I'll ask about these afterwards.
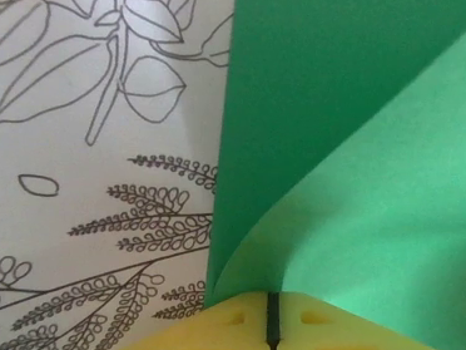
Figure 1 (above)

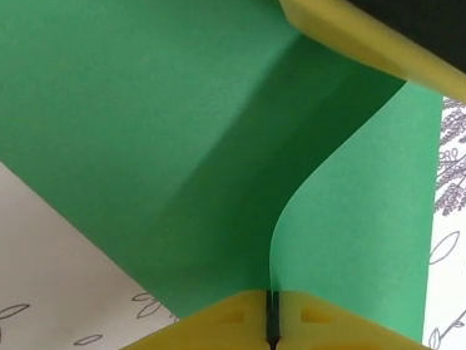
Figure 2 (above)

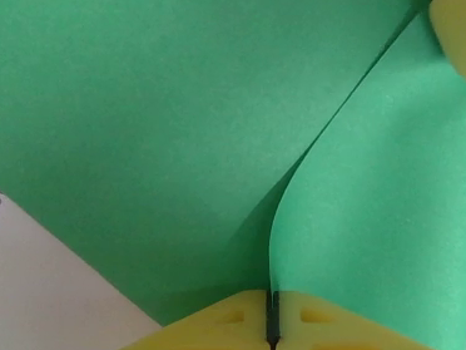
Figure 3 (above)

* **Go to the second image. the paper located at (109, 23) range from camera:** 9.8 cm
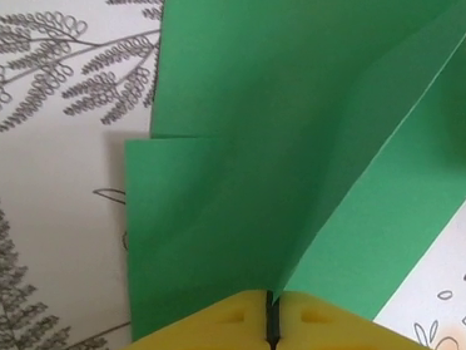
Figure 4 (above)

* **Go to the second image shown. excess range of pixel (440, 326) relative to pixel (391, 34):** 7.0 cm
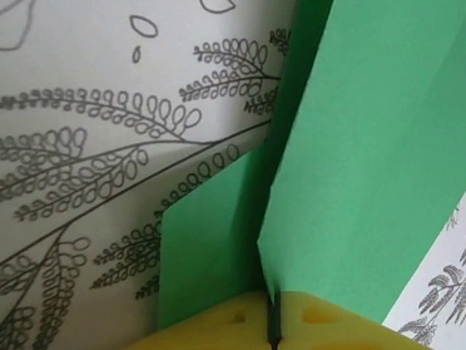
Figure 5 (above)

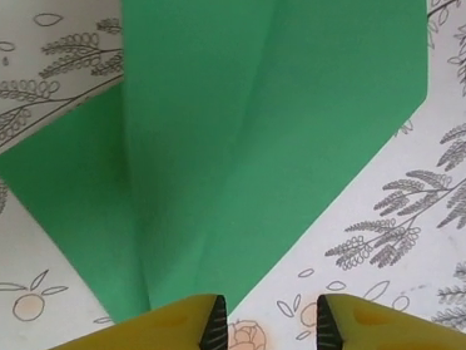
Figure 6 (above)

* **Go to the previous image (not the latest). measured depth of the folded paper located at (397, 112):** 11.0 cm
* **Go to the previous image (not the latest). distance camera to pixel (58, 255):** 6.7 cm
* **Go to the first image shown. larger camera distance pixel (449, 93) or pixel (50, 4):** Pixel (449, 93)
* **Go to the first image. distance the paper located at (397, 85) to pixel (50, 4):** 6.1 cm
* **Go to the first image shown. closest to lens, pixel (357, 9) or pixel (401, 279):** Pixel (357, 9)
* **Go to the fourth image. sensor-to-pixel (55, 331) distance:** 9.5 cm
